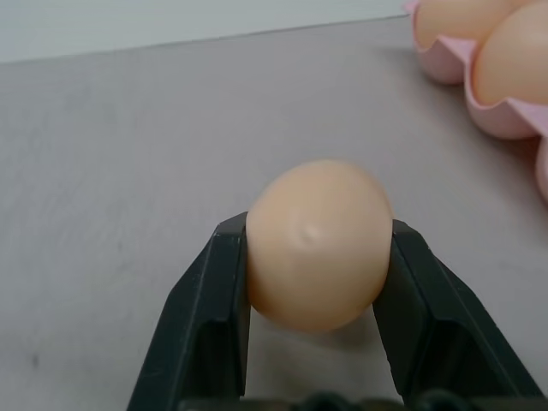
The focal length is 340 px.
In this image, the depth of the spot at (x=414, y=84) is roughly 7 inches.
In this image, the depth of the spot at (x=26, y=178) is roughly 5 inches.
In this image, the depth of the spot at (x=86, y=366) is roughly 4 inches.
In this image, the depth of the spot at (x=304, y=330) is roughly 3 inches.
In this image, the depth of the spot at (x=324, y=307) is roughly 3 inches.
